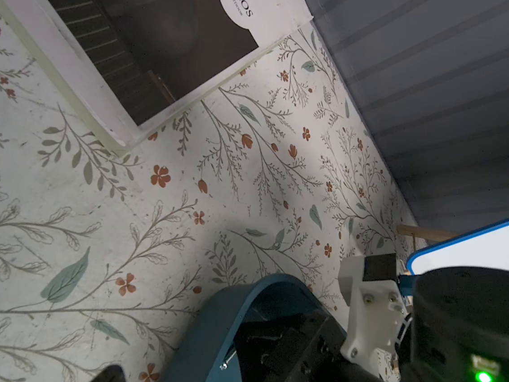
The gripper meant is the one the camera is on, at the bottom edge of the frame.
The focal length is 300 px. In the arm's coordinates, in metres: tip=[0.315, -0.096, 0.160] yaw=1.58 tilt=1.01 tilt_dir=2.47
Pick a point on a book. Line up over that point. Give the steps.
Book: at (140, 19)
Where the gripper would land: (101, 334)
Offset right in the picture ≈ -0.014 m, after correcting for the viewing angle (in raw pixels, the point is right of the landing spot)
Offset up in the picture ≈ 0.184 m
Picture right, in the arm's axes = (cos(yaw), sin(yaw)) = (cos(1.58), sin(1.58)) = (-0.009, 1.000)
Picture up, in the arm's axes = (-sin(yaw), cos(yaw)) = (-1.000, -0.009)
Move = offset right · picture right + offset up · picture up = -0.014 · (-0.009, 1.000) + 0.184 · (-1.000, -0.009) = (-0.184, -0.016) m
Goal = tip + move = (0.315, -0.096) + (-0.184, -0.016) = (0.131, -0.112) m
Distance to move = √((-0.184)² + (-0.016)²) = 0.185 m
Lined up before the move (within 0.02 m)? 0.185 ≥ 0.02, so no
